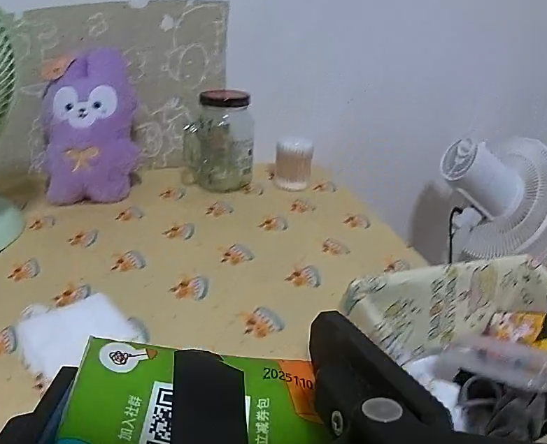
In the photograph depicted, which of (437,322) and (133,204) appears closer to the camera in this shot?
(437,322)

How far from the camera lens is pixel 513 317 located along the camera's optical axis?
31.6 centimetres

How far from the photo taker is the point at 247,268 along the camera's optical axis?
456 mm

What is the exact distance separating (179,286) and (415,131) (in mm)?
627

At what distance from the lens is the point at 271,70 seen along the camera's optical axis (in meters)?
0.69

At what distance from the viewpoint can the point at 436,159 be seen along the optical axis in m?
0.89

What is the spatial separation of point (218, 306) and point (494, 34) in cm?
84.3

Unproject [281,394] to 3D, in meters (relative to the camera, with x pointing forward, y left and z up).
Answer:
(0.096, -0.003, -0.041)

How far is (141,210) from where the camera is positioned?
0.56m

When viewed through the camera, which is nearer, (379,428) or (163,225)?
(379,428)

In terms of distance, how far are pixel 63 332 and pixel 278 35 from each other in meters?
0.57

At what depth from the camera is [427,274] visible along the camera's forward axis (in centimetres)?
29.0

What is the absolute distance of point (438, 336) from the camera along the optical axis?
0.32m

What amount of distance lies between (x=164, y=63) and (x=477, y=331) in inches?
22.24

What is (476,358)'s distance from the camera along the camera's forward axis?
284mm

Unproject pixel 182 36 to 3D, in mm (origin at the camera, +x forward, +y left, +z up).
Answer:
(618, 132, 292)

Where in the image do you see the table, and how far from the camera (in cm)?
(205,257), 46.8 cm

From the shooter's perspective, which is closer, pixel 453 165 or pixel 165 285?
pixel 165 285
